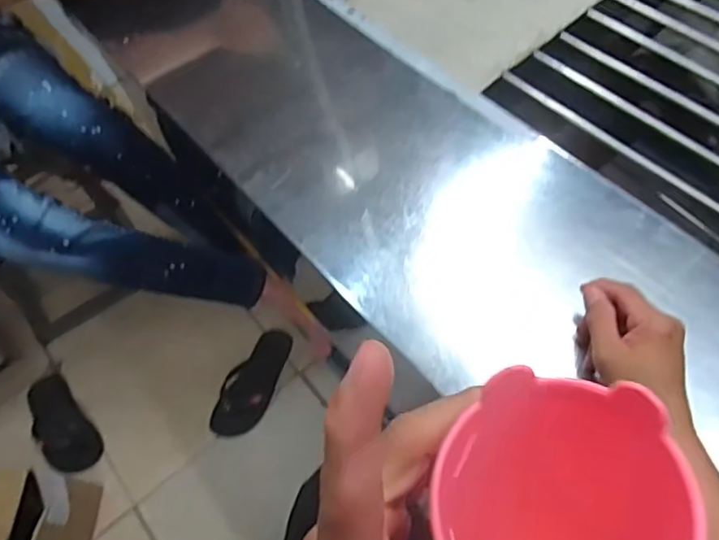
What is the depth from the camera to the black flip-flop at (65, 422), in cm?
128.1
